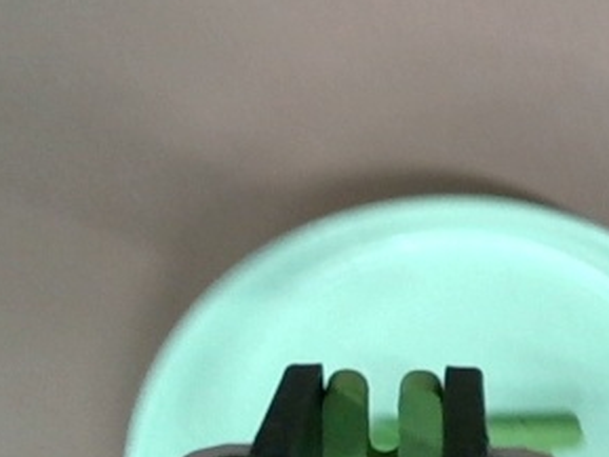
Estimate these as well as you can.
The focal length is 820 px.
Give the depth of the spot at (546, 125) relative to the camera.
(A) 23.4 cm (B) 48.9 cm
(A)
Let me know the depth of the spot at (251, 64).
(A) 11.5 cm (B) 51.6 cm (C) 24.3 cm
(C)
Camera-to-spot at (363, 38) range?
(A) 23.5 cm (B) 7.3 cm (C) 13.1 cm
(A)
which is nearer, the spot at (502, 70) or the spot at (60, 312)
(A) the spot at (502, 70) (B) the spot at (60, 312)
(A)
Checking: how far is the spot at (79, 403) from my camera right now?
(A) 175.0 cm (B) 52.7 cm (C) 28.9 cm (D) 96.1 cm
(C)
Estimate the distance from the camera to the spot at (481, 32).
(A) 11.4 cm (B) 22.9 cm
(B)
